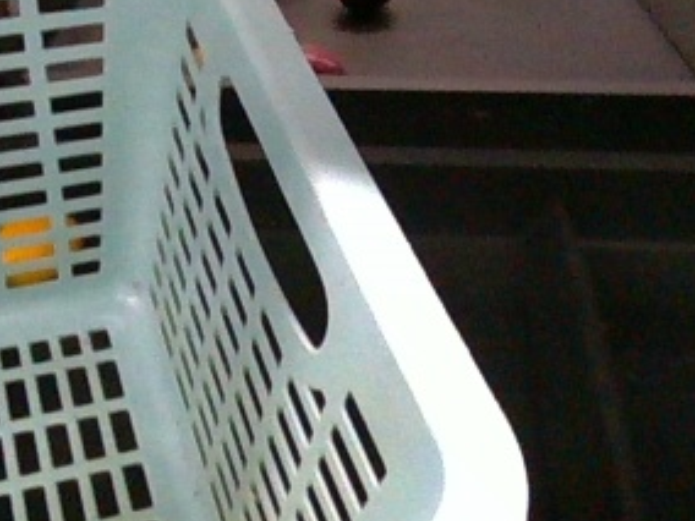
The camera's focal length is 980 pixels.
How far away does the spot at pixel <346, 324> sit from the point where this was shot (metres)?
Roughly 0.250 meters.
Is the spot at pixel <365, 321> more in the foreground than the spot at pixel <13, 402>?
Yes
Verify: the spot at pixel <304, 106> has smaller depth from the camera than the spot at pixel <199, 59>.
Yes
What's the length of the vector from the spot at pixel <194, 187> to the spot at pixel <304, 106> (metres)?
It's about 0.094 meters.
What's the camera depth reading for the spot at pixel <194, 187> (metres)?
The spot at pixel <194, 187> sits about 0.364 meters away.
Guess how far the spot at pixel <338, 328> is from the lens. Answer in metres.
Maybe 0.253 meters.
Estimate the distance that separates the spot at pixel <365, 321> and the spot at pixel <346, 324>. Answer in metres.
The distance is about 0.012 meters.
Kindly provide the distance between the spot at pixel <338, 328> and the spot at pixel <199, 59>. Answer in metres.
Close to 0.139 meters.
